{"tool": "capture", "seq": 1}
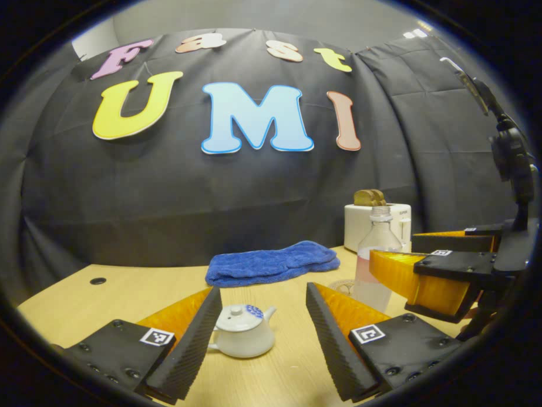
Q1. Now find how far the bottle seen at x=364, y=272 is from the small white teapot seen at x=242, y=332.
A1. 16.5 cm.

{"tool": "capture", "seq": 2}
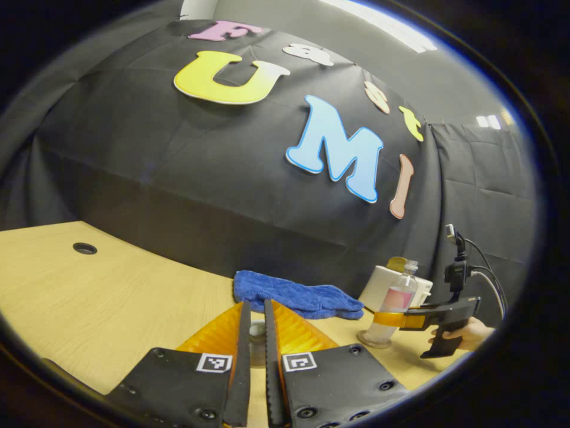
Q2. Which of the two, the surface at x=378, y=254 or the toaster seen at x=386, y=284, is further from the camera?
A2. The surface at x=378, y=254.

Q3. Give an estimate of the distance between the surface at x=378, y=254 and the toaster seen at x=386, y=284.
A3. 16.3 cm.

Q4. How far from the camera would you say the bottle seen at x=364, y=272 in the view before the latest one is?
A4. 20.0 cm.

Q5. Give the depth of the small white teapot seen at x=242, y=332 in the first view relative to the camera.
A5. 15.6 cm.

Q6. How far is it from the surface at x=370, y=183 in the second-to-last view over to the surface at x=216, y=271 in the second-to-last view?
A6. 67.1 cm.

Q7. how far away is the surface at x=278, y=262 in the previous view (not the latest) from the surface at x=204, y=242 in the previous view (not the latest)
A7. 22.5 cm.

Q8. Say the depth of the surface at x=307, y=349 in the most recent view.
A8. 7.2 cm.

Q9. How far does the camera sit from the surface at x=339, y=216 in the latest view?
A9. 56.1 cm.

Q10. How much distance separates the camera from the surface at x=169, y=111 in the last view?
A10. 36.2 cm.

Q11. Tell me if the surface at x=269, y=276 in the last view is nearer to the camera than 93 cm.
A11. Yes.

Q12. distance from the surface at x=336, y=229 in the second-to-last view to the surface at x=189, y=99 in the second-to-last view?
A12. 73.5 cm.

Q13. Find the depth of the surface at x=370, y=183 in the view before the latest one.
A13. 69.3 cm.

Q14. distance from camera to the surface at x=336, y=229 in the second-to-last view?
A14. 63.9 cm.

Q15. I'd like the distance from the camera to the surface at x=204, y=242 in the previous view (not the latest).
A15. 51.6 cm.

